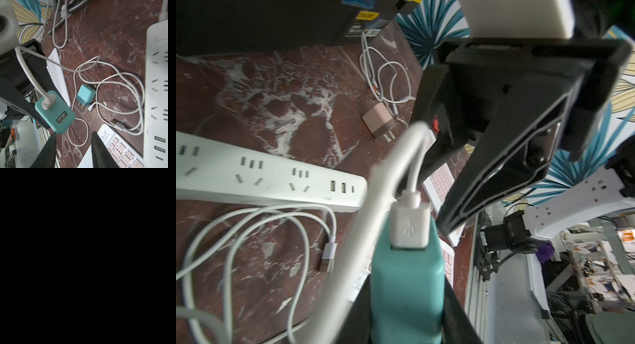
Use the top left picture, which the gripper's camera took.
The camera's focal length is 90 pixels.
Gripper aimed at the silver USB-A plug at column 119, row 125, within 5 centimetres? Answer: No.
Along the gripper's forward direction, how far do the fingertips have left to the silver USB-A plug at column 119, row 125? Reply in plain English. Answer: For the fingertips to be even with the silver USB-A plug at column 119, row 125, the arm must advance 8.4 centimetres.
